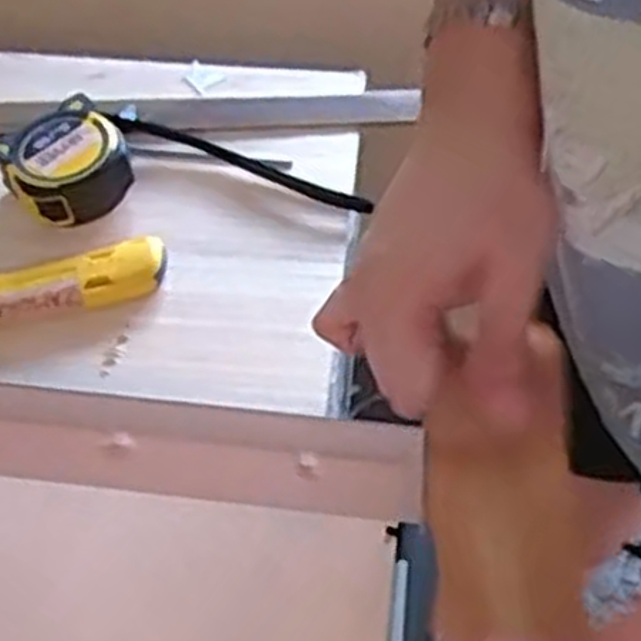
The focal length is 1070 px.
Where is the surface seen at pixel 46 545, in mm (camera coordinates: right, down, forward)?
(-127, 104, 491)

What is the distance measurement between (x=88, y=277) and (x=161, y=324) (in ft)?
0.152

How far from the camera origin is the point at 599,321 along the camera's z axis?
42.5 centimetres

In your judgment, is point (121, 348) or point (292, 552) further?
point (121, 348)

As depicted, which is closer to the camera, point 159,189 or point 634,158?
point 634,158

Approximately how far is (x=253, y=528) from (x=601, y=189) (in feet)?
0.729

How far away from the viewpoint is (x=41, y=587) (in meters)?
0.480

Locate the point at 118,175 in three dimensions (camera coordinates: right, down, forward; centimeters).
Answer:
(-11.5, -8.2, 61.8)

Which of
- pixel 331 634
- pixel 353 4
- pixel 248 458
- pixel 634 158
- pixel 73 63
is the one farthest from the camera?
pixel 353 4

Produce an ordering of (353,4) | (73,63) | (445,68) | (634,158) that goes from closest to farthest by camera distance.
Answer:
(634,158) < (445,68) < (73,63) < (353,4)

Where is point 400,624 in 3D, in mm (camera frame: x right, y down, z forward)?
(35, 133, 463)

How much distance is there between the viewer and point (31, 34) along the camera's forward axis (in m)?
1.374

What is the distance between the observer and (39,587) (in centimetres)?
48.0

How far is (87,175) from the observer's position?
1.975 ft

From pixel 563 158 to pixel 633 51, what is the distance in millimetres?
53

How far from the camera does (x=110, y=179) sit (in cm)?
61.3

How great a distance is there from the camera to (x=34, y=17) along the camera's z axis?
137.4 centimetres

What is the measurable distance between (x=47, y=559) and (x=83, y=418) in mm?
72

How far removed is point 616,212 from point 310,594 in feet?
0.701

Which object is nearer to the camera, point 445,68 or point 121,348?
point 445,68

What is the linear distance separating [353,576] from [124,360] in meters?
0.178

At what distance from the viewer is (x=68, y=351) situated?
1.867 feet

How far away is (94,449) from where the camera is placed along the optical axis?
1.685 ft
